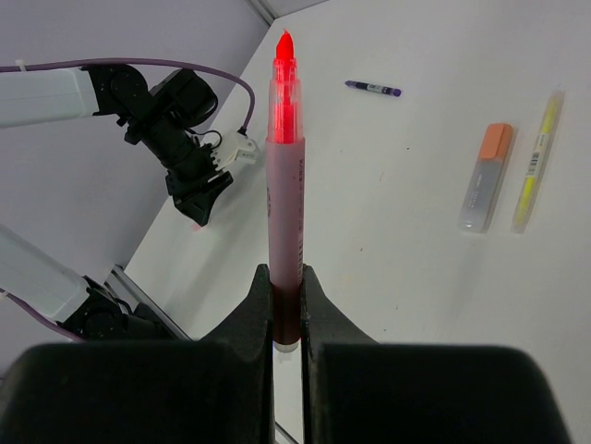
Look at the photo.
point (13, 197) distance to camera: 26.6 in.
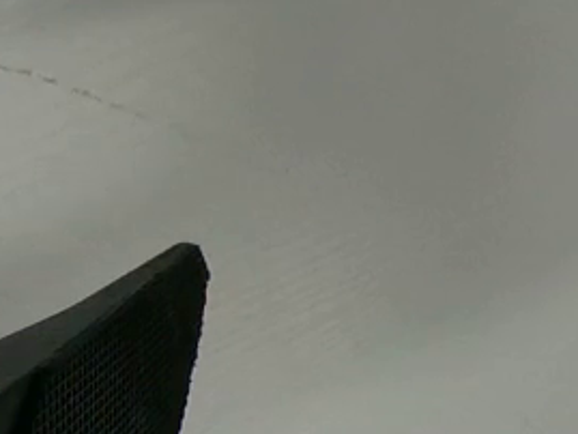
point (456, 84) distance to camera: 9.2 in.
